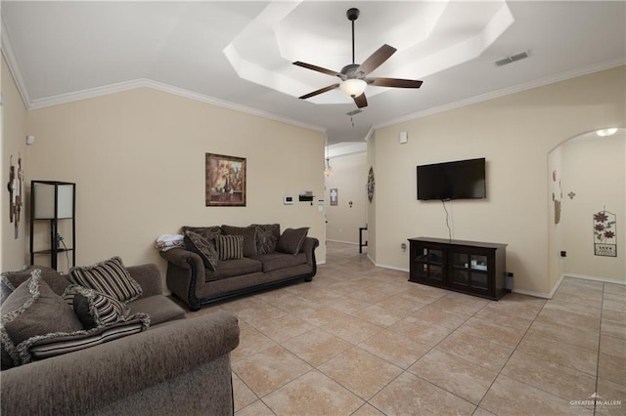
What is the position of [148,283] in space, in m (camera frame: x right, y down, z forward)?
(-1.52, 0.70, 2.56)

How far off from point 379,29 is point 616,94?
2.86 m

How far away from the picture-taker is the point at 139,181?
12.0ft

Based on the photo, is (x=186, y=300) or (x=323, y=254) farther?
(x=323, y=254)

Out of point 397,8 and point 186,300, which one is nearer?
point 397,8

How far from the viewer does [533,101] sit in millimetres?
3773

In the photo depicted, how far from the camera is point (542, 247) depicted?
376 cm

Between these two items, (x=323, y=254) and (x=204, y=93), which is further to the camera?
(x=323, y=254)

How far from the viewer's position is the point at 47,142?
10.2 feet

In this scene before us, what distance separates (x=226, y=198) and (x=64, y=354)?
358 cm

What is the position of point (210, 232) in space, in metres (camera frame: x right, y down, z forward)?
(-1.46, 0.36, 3.98)

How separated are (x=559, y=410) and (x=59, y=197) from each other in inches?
180

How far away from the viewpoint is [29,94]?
288cm

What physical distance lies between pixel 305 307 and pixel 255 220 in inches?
77.7

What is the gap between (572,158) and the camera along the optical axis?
4.82 meters

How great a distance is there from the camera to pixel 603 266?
14.8ft

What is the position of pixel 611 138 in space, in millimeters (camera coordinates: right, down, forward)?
(4795, -1122, 4461)

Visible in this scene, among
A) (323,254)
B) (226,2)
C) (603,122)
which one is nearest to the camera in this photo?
(226,2)

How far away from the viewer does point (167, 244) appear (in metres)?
3.70

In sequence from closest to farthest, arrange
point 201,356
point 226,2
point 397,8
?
1. point 201,356
2. point 226,2
3. point 397,8

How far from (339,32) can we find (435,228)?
3377mm

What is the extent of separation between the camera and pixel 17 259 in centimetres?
255

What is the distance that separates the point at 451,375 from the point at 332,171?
282 inches
